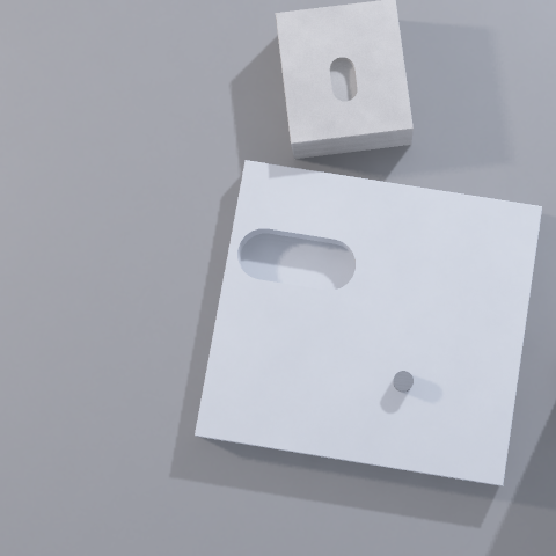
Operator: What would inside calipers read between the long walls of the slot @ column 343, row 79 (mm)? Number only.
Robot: 16
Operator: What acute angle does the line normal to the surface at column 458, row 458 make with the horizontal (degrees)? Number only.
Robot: 90
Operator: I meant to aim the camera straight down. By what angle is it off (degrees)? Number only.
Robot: 10
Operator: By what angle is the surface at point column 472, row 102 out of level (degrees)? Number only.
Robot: 0
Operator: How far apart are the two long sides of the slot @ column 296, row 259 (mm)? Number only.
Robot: 33
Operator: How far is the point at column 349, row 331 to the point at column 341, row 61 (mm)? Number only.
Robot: 175
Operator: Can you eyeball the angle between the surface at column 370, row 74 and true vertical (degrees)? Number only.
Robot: 90
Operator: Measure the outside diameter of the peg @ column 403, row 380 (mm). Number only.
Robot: 13
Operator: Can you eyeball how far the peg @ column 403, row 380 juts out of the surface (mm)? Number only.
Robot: 10
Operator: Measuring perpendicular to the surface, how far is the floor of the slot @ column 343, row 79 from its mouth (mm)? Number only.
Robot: 7
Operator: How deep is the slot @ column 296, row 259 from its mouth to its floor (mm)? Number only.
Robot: 16
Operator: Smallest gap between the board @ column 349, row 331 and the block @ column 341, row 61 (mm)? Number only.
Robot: 10
